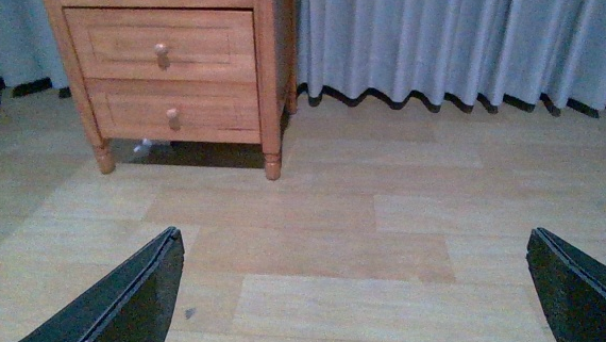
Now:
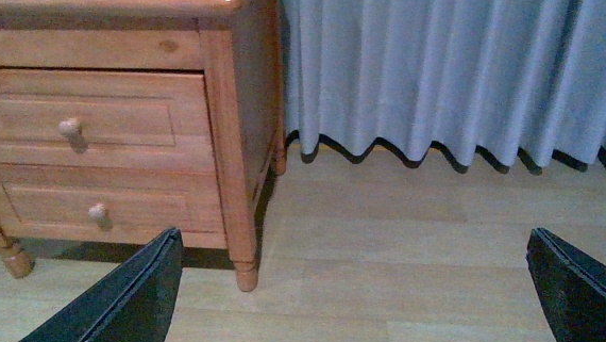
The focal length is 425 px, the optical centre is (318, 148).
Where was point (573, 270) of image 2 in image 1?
on the gripper
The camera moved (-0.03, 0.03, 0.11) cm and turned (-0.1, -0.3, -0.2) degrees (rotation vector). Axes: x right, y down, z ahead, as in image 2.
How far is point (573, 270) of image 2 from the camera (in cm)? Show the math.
In image 1: it moves with the camera, so can't triangulate
Estimated depth ~ 8.4 cm
